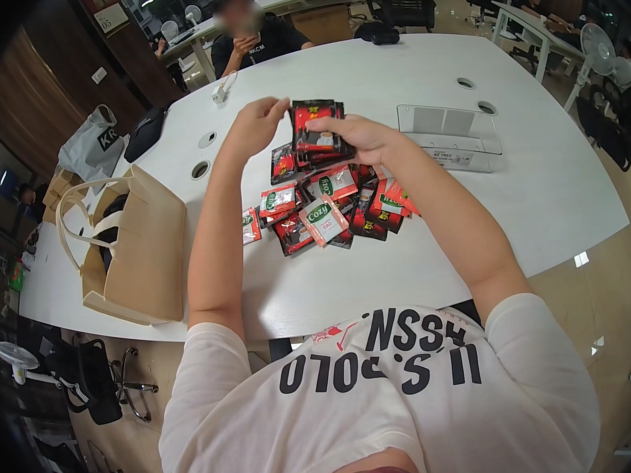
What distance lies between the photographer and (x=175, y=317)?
41.9 cm

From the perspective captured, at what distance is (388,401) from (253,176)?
0.493 metres

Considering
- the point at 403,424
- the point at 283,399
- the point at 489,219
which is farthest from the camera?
the point at 489,219

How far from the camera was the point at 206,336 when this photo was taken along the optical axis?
29.2 cm

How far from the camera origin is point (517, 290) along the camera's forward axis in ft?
0.745

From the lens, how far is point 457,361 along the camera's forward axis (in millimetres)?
197

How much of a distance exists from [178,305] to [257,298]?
18.2cm

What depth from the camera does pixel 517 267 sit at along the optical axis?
0.245 meters

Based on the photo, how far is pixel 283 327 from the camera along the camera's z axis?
38.8 centimetres

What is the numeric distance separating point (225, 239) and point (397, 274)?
27.5cm

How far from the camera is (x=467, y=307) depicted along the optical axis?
1.150 feet

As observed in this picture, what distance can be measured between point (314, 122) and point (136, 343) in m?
1.830

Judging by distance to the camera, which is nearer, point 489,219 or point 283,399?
point 283,399

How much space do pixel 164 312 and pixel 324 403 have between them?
1.151ft

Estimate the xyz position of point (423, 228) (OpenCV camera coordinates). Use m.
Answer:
(0.187, -0.013, 0.396)

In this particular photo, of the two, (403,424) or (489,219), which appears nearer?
(403,424)

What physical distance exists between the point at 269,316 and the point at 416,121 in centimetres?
48.6

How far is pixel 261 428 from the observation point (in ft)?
0.598

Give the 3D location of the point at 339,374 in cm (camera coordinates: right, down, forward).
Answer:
(2.6, 16.4, 25.7)

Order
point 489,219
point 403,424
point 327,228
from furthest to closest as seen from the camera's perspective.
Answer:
point 327,228 > point 489,219 > point 403,424

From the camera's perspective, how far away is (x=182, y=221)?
1.707 ft

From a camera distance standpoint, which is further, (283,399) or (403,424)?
(283,399)

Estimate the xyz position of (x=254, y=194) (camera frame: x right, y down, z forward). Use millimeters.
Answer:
(-128, -87, 500)
